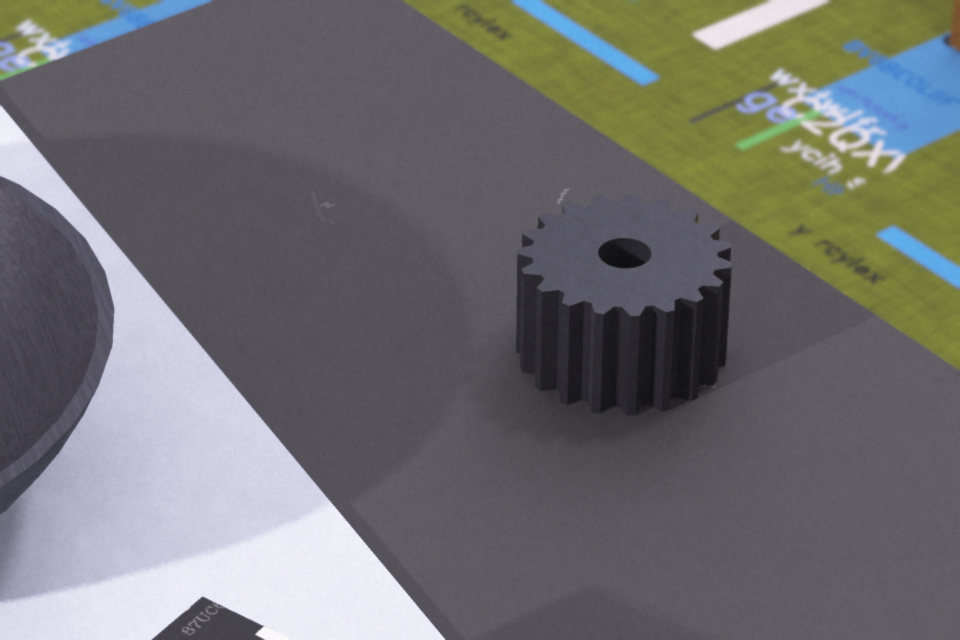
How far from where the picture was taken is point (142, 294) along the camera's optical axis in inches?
26.13

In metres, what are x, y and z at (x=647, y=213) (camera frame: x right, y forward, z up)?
(0.033, 0.649, 0.021)

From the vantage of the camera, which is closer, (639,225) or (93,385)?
(93,385)

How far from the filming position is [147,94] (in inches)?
28.71

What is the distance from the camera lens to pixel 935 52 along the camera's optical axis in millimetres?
2293

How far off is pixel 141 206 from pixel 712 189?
147.7cm

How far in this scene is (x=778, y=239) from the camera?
82.87 inches

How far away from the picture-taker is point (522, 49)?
2.294 metres

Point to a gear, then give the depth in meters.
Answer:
[623, 303], 0.624 meters

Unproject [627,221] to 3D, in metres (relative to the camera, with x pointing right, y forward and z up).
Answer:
(0.029, 0.647, 0.019)

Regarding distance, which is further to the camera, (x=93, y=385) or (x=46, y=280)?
(x=46, y=280)

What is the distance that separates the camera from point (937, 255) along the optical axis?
6.860 ft

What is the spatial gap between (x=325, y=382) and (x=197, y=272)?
0.153 ft

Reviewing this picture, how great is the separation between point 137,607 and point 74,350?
52mm

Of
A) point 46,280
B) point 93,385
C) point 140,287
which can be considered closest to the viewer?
point 93,385

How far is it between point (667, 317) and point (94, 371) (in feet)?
0.366

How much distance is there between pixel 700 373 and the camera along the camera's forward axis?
25.25 inches

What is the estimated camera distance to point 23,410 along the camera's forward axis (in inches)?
24.04
